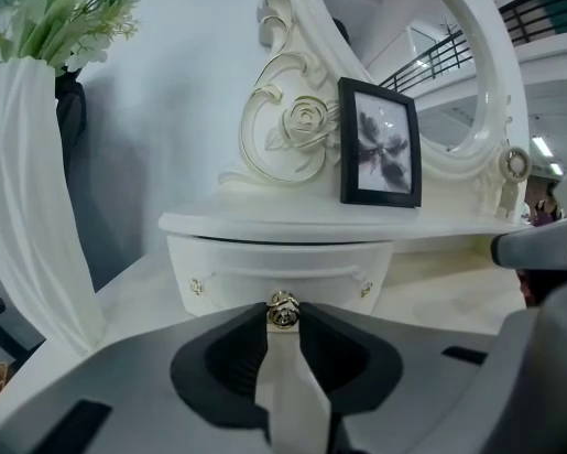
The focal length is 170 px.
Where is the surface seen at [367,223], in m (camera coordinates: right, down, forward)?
(0.062, -0.003, 0.115)

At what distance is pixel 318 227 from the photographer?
107 mm

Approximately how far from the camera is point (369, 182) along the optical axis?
18.1 centimetres

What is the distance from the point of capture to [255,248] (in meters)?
0.113

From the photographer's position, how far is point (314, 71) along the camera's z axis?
172mm

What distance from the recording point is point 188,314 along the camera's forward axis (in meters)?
0.137

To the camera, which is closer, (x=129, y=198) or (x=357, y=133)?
(x=357, y=133)

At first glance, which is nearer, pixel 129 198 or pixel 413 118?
pixel 413 118

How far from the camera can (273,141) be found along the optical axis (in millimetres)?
202

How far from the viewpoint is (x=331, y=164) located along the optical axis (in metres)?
0.216

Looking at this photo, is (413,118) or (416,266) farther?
(416,266)

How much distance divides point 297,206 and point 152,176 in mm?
291

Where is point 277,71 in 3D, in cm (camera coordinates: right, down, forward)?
(-0.7, -21.3, 17.5)

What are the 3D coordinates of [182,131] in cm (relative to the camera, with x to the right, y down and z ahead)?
(-17.4, -16.3, 23.3)

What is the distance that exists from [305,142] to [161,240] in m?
0.325

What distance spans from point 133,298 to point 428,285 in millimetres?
367

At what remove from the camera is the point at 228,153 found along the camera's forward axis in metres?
0.245

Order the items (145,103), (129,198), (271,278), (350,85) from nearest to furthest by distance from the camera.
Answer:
(271,278)
(350,85)
(145,103)
(129,198)

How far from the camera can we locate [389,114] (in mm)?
169

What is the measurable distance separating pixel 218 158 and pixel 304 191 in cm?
15.0

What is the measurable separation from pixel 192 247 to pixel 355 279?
0.127 metres

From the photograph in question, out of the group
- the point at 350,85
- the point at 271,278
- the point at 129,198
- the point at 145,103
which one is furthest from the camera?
the point at 129,198

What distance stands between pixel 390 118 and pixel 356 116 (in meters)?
0.052
